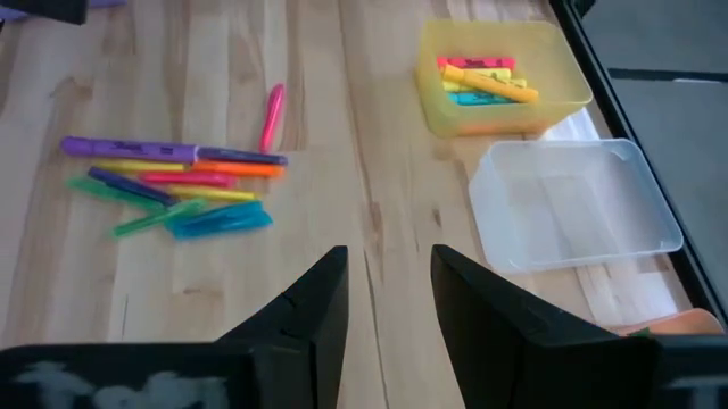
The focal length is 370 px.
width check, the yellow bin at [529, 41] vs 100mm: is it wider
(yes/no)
yes
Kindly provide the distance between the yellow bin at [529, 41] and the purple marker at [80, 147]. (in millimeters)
529mm
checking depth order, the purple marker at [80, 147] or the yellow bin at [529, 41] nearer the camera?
the purple marker
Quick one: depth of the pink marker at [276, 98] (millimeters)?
413mm
